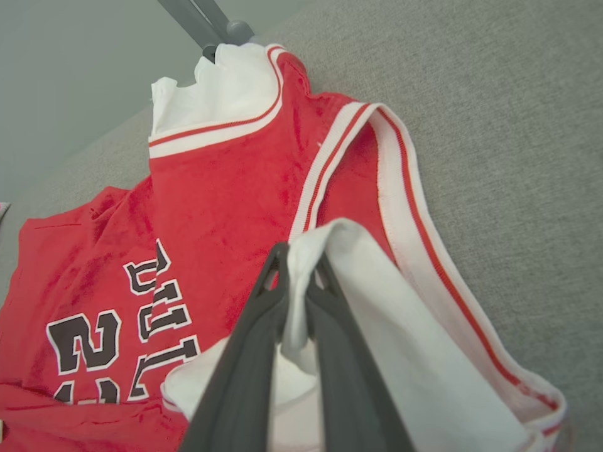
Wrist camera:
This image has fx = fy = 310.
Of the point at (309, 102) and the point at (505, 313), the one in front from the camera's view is the point at (505, 313).
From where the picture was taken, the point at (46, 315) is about 10 in away.
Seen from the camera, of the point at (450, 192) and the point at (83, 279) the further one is the point at (83, 279).
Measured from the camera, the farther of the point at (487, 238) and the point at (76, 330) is the point at (76, 330).
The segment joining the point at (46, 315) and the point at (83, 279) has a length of 2 in.
